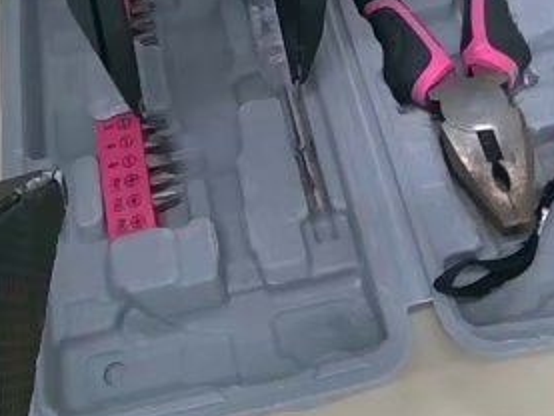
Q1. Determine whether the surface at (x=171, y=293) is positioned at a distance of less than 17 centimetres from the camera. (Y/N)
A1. N.

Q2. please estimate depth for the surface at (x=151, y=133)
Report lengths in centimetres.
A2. That's 27.1 centimetres.

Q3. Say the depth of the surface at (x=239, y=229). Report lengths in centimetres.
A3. Depth: 25.3 centimetres.

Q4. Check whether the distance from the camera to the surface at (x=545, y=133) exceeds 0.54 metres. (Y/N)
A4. N.

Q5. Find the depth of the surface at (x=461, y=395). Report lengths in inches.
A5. About 9.2 inches.

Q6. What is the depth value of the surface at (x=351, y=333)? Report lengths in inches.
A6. Somewhere near 9.3 inches.

